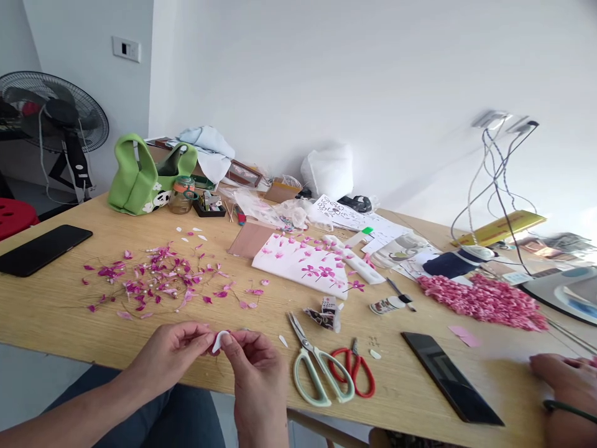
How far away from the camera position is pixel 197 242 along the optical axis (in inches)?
19.46

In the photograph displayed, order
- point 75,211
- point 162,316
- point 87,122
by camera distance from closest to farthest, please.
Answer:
point 162,316 < point 75,211 < point 87,122

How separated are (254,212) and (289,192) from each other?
34.2cm

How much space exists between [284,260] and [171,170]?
50.1cm

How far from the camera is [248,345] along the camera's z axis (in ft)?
0.866

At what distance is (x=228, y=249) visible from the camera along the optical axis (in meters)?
0.524

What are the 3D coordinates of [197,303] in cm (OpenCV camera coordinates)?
(-19.5, 21.5, 35.2)

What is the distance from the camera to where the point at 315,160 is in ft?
3.846

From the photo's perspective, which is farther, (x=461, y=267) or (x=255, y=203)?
(x=461, y=267)

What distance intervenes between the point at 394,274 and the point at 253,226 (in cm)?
61.8

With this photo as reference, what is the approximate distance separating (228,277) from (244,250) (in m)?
0.106

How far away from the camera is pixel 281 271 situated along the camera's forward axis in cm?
53.6

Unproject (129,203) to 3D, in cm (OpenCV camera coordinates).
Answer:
(-45.6, -7.8, 42.2)

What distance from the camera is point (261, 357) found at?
24.5 centimetres

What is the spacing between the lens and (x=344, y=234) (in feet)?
3.253

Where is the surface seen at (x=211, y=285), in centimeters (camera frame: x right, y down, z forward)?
(-18.8, 18.6, 40.2)

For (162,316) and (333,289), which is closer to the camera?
(162,316)

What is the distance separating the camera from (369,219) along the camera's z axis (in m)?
1.256

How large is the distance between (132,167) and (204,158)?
0.305 m

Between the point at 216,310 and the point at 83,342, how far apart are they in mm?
221

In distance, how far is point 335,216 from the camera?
1071 millimetres

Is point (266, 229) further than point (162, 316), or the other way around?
point (266, 229)

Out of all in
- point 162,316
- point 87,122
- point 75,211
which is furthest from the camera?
point 87,122
